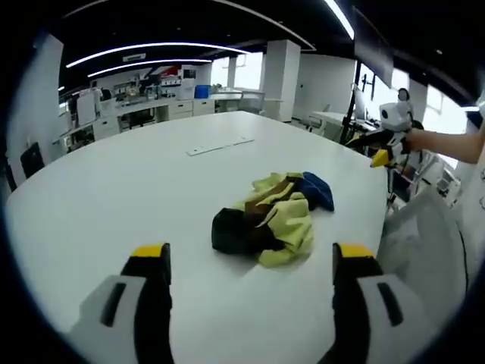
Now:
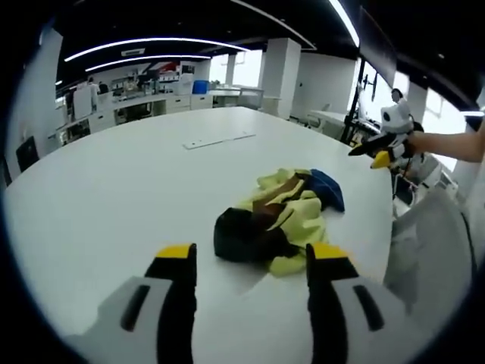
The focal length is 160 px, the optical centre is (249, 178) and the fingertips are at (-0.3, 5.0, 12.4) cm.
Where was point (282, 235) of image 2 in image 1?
[269, 231]
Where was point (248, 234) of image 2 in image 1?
[240, 230]
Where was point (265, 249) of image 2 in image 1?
[255, 243]
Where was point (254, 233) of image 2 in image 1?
[245, 229]
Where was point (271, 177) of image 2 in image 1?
[265, 181]
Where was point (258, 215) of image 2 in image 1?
[249, 214]
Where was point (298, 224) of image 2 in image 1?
[283, 221]
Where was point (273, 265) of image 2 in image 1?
[261, 257]
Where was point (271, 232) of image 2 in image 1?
[259, 229]
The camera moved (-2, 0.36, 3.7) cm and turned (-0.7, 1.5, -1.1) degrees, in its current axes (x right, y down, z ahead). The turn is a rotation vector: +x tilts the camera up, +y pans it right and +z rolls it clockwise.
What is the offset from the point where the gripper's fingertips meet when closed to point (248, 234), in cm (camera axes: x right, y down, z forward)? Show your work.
In image 1: (240, 230)
Lens distortion: too large to triangulate
Estimated depth ≈ 19.0 cm
Right of the camera ≈ -0.1 cm
Down from the camera ≈ 6.9 cm
Offset = (right, down, depth) − fingertips = (-0.1, 6.9, 19.0) − (-0.3, 5.0, 12.4) = (0.2, 1.9, 6.6) cm
Is that point where the fingertips would close? no
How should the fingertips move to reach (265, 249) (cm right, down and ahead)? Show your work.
In image 1: (255, 243)
Lens distortion: too large to triangulate
Estimated depth ≈ 18.7 cm
Right of the camera ≈ 2.0 cm
Down from the camera ≈ 8.9 cm
Offset = (right, down, depth) − fingertips = (2.0, 8.9, 18.7) − (-0.3, 5.0, 12.4) = (2.3, 3.9, 6.3) cm
Is that point where the fingertips would close? no
